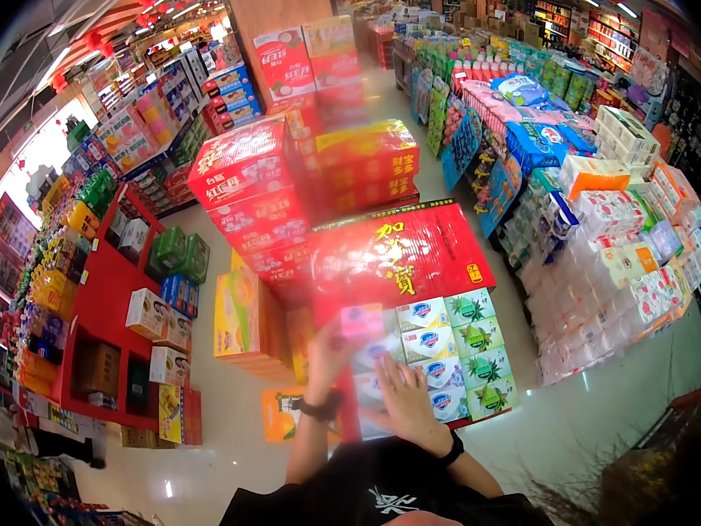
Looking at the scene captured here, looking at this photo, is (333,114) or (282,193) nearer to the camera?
(282,193)

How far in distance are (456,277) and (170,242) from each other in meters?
2.027

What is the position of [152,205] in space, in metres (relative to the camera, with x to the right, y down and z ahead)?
(-2.199, -0.631, 2.340)

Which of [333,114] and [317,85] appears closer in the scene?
[317,85]

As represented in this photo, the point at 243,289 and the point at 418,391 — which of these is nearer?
the point at 418,391

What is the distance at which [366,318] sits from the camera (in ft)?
1.512

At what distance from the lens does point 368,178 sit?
868 mm

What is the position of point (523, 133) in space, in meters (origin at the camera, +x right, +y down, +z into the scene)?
(0.936, -0.703, 1.113)

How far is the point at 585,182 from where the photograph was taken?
2.463ft

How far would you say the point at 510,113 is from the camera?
3.883 ft

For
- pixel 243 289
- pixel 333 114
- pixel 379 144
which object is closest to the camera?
pixel 379 144

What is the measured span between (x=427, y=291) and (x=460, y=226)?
20.2 centimetres

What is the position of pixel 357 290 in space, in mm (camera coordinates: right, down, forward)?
(15, 60, 587)

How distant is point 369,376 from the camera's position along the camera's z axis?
457mm

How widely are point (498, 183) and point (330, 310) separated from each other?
142.9cm

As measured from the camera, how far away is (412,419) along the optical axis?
37.2cm

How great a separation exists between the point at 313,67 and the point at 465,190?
4.334ft

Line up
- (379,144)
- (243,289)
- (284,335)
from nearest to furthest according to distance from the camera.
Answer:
(379,144), (243,289), (284,335)

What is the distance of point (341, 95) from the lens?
51.70 inches

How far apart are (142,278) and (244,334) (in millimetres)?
1385

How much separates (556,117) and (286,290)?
6.190ft

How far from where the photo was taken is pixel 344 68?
3.814ft

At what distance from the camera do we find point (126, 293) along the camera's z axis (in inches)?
52.90
